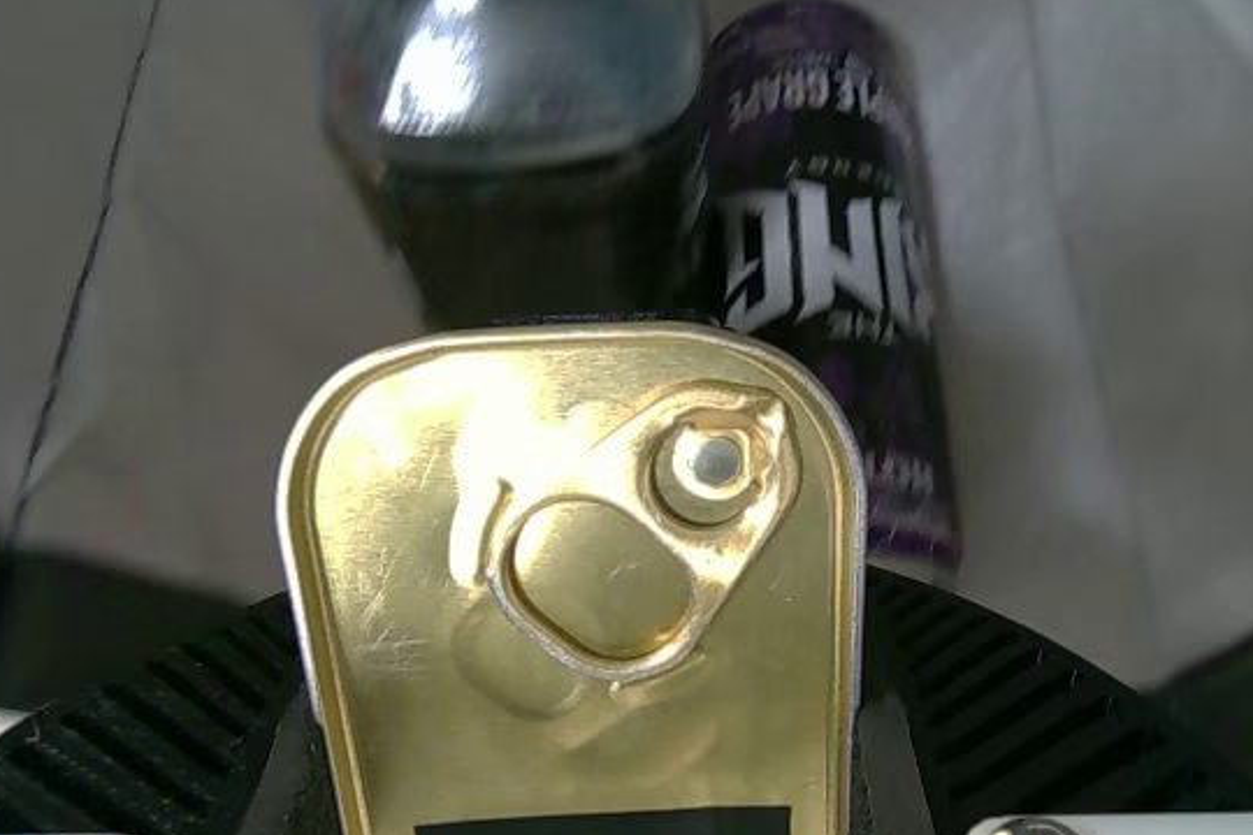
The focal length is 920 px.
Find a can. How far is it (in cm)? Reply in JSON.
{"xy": [571, 543], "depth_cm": 8.5}
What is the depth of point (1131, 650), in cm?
22.6
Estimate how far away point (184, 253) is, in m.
0.268
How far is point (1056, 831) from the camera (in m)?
0.065
